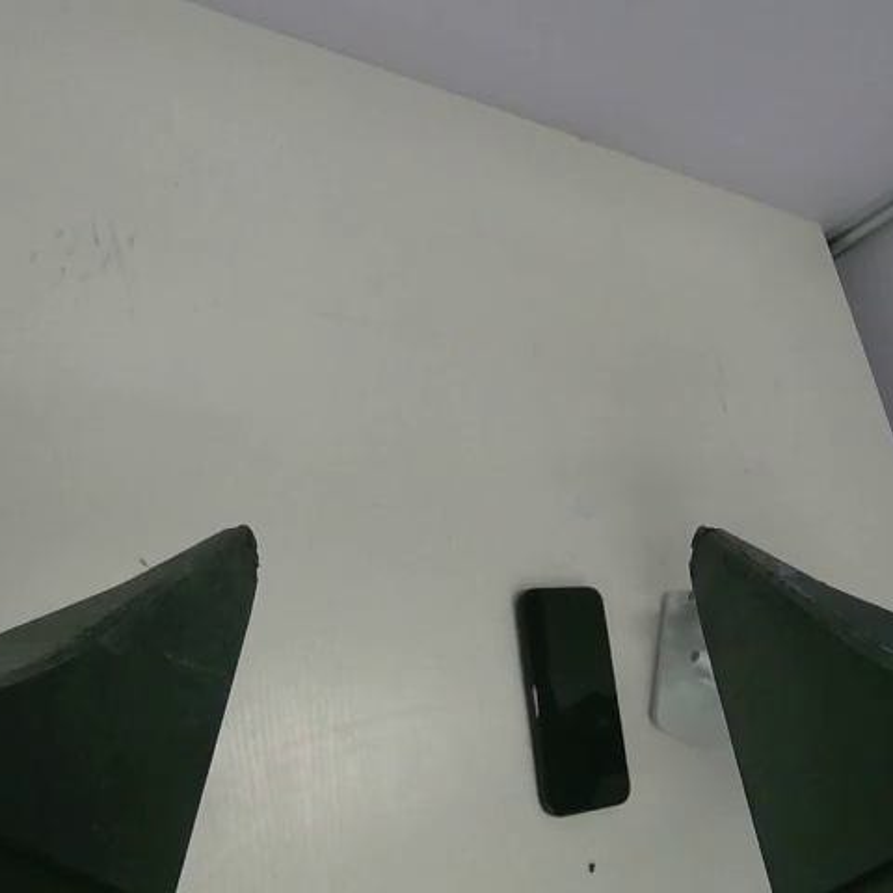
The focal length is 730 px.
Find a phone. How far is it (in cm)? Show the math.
Pixel: (581, 771)
Endpoints: (555, 588), (587, 810)
Size in pixels = sqrt((587 - 555)^2 + (810 - 588)^2) = 224 px
True size: about 14.5 cm
Depth = focal length * true size / size in pixels = 730 * 14.5 / 224 = 47.3 cm
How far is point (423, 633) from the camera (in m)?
0.46
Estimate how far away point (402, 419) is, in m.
0.51
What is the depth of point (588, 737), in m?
0.49
